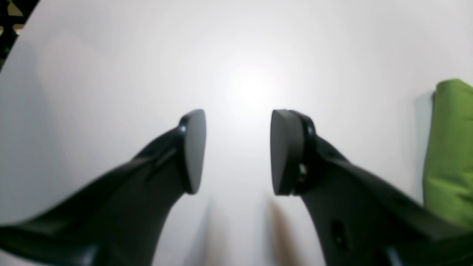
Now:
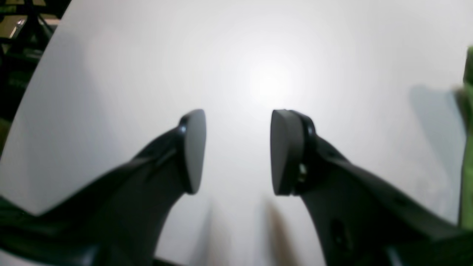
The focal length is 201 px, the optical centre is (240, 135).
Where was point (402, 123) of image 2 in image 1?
[365, 135]
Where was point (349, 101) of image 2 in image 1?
[313, 113]
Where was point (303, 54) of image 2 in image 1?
[269, 66]
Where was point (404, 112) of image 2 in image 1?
[366, 124]
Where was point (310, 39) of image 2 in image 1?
[276, 52]
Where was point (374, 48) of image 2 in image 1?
[337, 61]
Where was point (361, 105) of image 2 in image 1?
[326, 117]
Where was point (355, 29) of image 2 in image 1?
[319, 42]
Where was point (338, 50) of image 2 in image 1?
[303, 63]
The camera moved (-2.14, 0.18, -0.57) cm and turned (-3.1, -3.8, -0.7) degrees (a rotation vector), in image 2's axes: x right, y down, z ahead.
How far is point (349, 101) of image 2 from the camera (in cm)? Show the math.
Match in image 1: (313, 113)
Lens distortion: small
Without the rotation = (313, 113) rotated by (3.1, 3.8, 0.7) degrees = (329, 102)
Parallax in x = 329 - 349 = -20 px
Pixels from centre = 329 - 240 = 89 px
Depth = (focal length · move right - pixels from centre · move ahead) / parallax = (201 · (-2.14) - 89 · (-0.57)) / (-20) = (-430.14 - (-50.73)) / (-20) = -379.41 / (-20) = 19.0 cm
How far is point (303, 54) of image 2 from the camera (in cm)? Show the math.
Match in image 1: (269, 66)
Lens distortion: small
Without the rotation = (269, 66) rotated by (3.1, 3.8, 0.7) degrees = (284, 53)
Parallax in x = 284 - 303 = -19 px
Pixels from centre = 284 - 240 = 44 px
Depth = (focal length · move right - pixels from centre · move ahead) / parallax = (201 · (-2.14) - 44 · (-0.57)) / (-19) = (-430.14 - (-25.08)) / (-19) = -405.06 / (-19) = 21.3 cm
